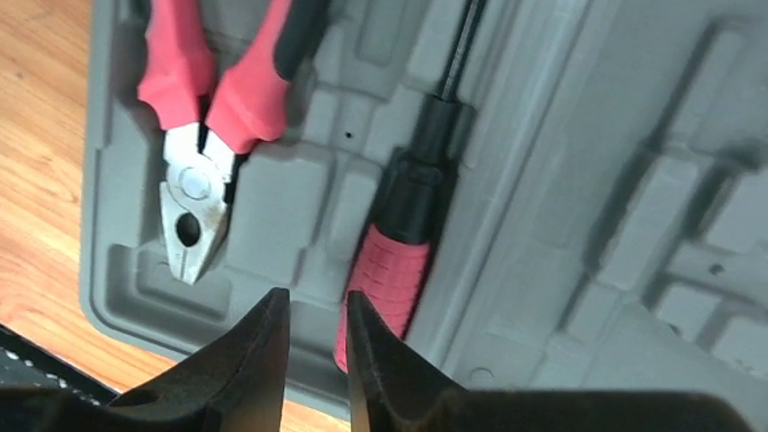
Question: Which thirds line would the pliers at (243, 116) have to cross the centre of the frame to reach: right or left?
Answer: right

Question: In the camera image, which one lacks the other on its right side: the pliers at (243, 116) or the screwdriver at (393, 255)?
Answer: the screwdriver

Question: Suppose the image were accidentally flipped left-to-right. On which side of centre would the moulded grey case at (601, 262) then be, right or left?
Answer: left

